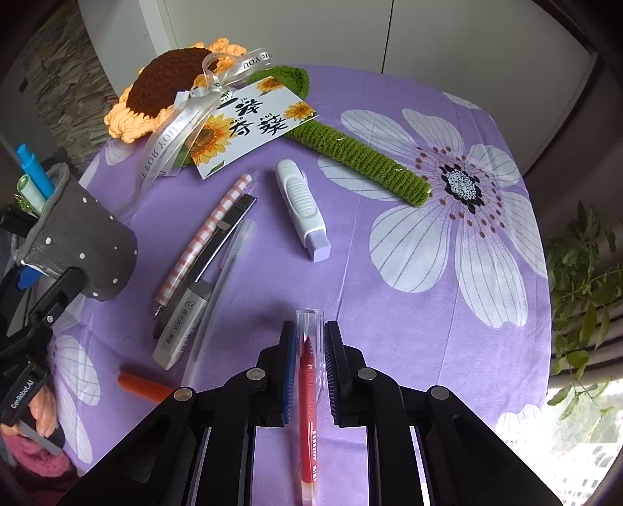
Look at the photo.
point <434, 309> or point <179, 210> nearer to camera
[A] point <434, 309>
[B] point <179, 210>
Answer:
[A] point <434, 309>
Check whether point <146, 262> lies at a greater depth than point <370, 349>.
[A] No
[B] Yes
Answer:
[B] Yes
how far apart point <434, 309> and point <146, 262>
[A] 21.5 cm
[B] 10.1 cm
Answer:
[A] 21.5 cm
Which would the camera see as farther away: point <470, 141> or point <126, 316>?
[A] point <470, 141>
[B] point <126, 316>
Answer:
[A] point <470, 141>
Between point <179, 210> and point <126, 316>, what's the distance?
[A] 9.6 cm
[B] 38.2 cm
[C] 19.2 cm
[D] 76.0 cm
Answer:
[A] 9.6 cm
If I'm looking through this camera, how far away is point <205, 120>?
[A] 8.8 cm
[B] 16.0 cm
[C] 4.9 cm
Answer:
[B] 16.0 cm
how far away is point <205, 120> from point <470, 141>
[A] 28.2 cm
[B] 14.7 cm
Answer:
[A] 28.2 cm
